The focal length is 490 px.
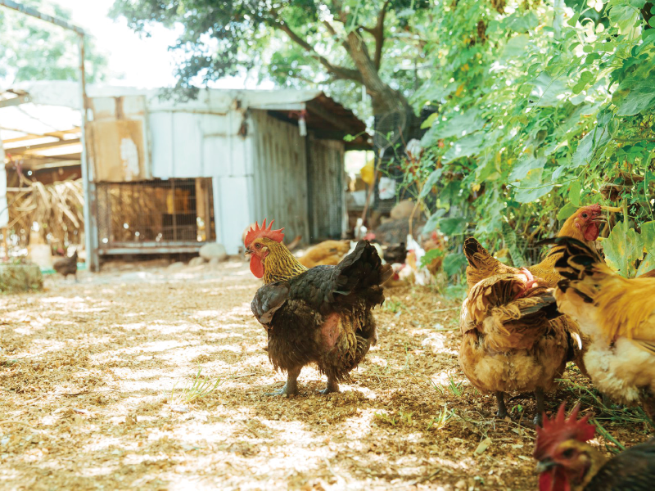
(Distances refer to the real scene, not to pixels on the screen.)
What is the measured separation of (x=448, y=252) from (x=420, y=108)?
2.01m

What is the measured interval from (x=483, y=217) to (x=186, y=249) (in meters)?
9.33

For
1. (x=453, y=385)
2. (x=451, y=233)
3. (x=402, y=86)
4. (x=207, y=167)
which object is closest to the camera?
(x=453, y=385)

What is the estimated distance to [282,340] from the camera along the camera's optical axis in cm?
316

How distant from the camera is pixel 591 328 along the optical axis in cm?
216

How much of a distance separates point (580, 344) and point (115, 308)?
563 centimetres

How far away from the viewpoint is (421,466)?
214cm

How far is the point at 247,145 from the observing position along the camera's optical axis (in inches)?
503

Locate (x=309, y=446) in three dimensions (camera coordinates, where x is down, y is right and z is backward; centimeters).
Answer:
(97, -9, -234)

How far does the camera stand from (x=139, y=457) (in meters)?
2.18

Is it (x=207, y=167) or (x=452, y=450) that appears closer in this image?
(x=452, y=450)

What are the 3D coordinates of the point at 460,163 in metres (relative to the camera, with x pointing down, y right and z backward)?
(-0.95, 1.53, -5.60)

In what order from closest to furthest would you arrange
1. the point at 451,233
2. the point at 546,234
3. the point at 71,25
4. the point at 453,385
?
the point at 453,385 → the point at 546,234 → the point at 451,233 → the point at 71,25

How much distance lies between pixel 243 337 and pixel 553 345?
3044mm

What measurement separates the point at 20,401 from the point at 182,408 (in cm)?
102

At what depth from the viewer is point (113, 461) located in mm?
2150

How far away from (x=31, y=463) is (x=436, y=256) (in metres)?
4.85

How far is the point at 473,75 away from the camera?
539 centimetres

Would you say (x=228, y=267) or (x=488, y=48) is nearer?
(x=488, y=48)

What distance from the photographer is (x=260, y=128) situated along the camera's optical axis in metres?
13.4

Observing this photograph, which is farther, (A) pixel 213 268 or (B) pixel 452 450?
(A) pixel 213 268

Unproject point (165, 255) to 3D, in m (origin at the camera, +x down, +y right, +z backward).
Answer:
(0.28, -4.47, -13.48)

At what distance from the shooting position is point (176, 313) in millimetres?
5984
